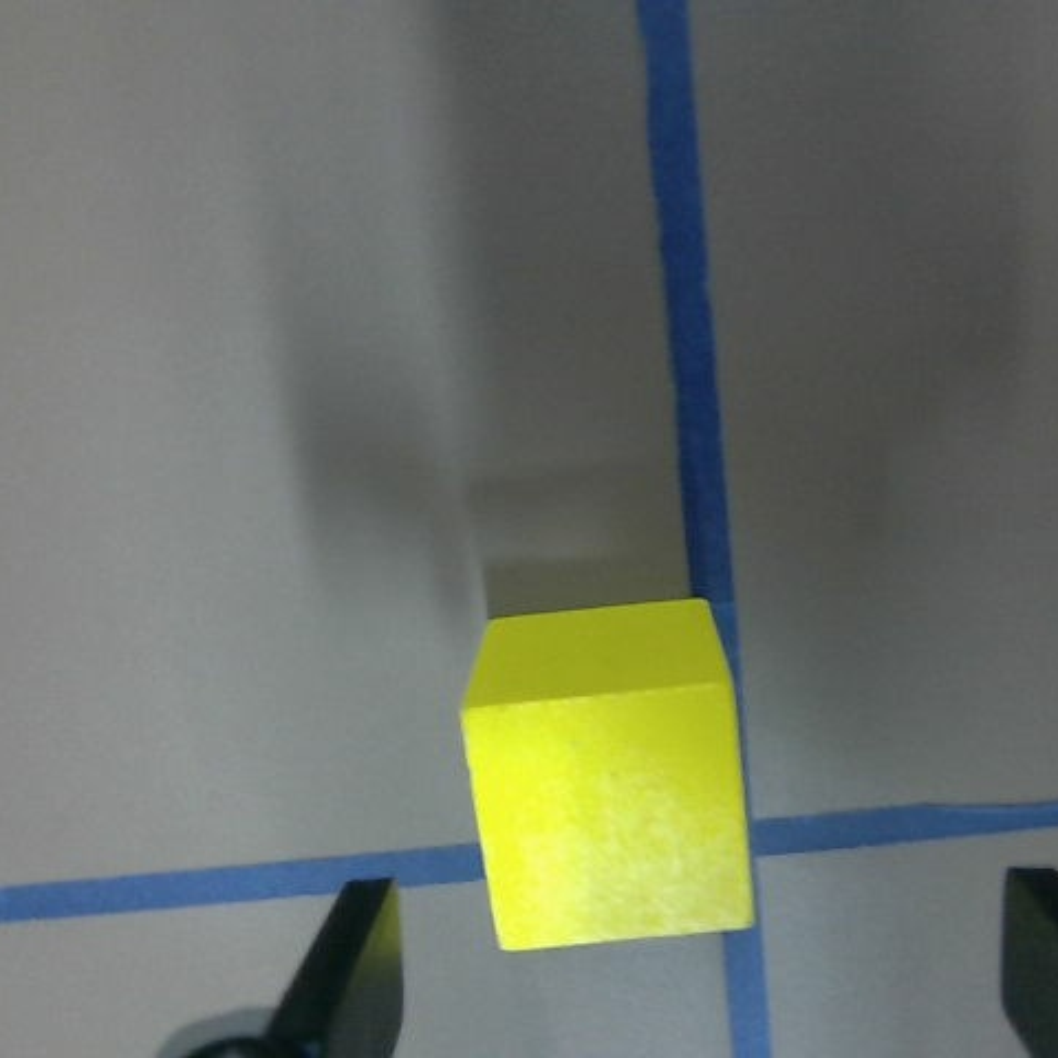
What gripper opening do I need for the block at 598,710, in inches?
The physical width of the block at 598,710 comes out to 1.9 in.
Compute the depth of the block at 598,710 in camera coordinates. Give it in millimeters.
Looking through the camera, the block at 598,710 is about 184 mm away.
